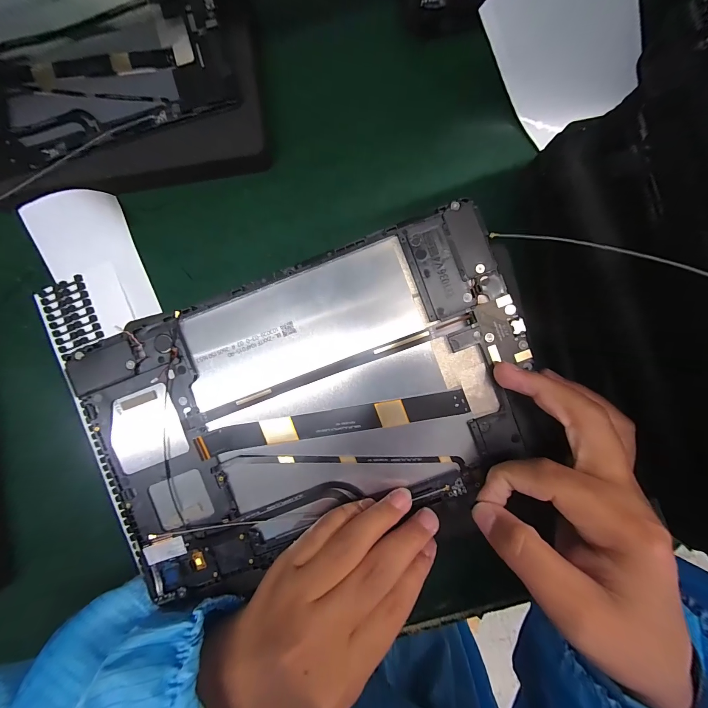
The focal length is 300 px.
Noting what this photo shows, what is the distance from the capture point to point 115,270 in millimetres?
243

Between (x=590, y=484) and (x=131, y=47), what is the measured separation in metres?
0.410

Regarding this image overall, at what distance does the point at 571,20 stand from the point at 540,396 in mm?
230

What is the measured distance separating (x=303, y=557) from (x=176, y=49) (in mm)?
360

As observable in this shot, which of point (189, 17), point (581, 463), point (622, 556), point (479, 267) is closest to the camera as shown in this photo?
point (622, 556)

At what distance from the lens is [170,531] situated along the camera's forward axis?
168 mm

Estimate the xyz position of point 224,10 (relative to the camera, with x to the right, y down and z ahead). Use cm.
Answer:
(-9.8, -26.1, 22.6)

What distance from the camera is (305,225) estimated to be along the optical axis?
0.796ft

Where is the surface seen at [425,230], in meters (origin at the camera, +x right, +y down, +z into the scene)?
(0.038, -0.066, 0.158)

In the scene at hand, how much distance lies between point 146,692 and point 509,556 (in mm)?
168

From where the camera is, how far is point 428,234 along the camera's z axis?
15.8cm

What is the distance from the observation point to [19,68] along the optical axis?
0.761 feet

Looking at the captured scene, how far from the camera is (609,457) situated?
0.423 feet

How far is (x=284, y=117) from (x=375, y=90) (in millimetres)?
77

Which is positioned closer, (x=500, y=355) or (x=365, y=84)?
(x=500, y=355)

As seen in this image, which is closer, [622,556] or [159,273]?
[622,556]

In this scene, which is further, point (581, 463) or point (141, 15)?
point (141, 15)

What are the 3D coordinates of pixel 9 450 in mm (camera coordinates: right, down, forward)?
(-284, 80, 246)

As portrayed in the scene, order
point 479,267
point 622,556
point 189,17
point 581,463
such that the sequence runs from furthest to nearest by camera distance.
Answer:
point 189,17
point 479,267
point 581,463
point 622,556

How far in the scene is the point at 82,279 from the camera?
244mm

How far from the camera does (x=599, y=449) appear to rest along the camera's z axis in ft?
0.427

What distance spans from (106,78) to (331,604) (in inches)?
15.10

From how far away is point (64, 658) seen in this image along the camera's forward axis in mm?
159
